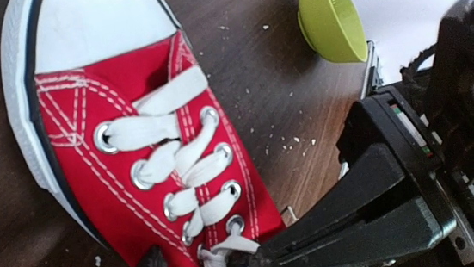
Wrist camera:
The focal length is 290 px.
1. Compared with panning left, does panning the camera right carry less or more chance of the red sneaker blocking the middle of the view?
Less
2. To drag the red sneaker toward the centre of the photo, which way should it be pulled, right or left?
Right
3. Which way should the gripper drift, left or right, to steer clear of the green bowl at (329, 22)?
Left
